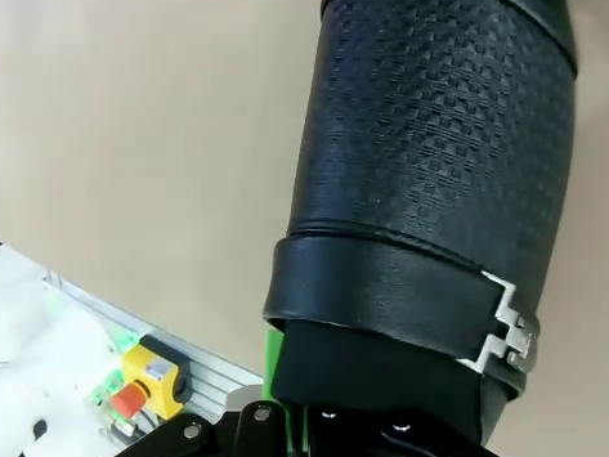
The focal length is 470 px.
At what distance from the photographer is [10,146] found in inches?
13.17

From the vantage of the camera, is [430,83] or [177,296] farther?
[177,296]

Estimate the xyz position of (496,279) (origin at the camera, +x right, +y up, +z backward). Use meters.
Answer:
(0.046, -0.012, -0.107)

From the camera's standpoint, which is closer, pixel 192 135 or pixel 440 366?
pixel 440 366

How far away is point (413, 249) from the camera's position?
4.18 inches

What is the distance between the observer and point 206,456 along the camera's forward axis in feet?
0.30

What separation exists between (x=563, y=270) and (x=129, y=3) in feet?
0.81

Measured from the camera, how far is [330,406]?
0.11m

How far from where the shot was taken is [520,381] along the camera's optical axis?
0.11m

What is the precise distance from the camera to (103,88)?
253mm

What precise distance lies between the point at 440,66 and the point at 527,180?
36mm

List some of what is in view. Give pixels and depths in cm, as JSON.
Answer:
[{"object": "held shoe", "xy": [443, 155], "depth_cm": 10.6}]

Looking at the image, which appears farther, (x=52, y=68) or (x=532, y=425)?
(x=52, y=68)

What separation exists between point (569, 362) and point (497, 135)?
13.7cm

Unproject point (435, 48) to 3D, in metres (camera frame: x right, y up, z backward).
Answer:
(0.033, 0.045, -0.108)

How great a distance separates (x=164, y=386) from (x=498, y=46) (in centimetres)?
54.7

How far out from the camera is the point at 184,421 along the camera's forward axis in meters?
0.10

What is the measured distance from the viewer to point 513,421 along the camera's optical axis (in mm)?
214
